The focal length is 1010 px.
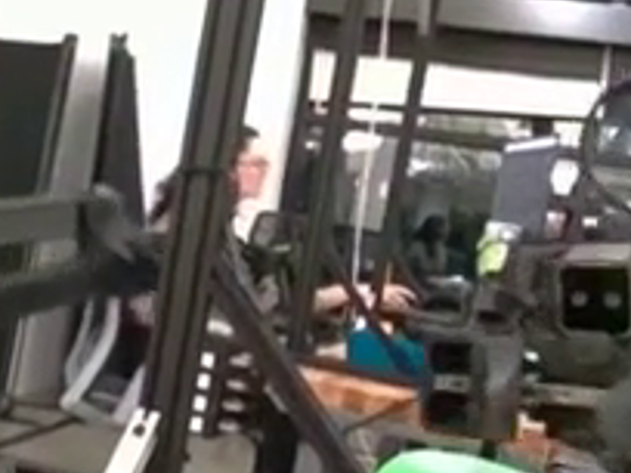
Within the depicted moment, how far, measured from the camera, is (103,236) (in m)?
0.855

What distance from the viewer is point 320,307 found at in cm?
211.7

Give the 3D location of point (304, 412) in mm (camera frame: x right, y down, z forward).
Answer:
(-9, 131, 743)

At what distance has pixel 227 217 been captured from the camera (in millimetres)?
771

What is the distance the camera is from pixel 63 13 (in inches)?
157.56

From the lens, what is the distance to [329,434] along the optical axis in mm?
741

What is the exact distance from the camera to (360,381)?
180.6cm

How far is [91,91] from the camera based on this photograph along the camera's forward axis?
13.360ft

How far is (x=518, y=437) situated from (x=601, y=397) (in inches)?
1.95

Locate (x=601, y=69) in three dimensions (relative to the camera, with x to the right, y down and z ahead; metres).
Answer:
(1.146, -0.666, 4.349)

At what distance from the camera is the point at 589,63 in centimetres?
436.0

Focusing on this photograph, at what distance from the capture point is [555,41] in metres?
4.398

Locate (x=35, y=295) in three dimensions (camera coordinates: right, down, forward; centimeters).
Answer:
(-24.4, 5.1, 85.4)
